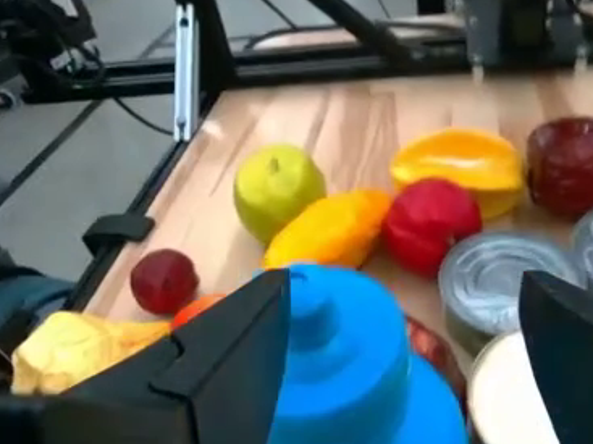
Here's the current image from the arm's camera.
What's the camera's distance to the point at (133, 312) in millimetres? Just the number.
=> 402
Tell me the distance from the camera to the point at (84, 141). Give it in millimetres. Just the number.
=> 2456
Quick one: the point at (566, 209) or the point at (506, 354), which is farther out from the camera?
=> point at (566, 209)
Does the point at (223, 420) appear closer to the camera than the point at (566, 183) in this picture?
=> yes
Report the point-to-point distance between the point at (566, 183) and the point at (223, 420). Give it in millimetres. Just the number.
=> 337
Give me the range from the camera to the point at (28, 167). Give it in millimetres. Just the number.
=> 2355
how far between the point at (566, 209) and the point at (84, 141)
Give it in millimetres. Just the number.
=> 2411
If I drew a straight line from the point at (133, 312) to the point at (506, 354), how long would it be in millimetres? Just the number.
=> 265
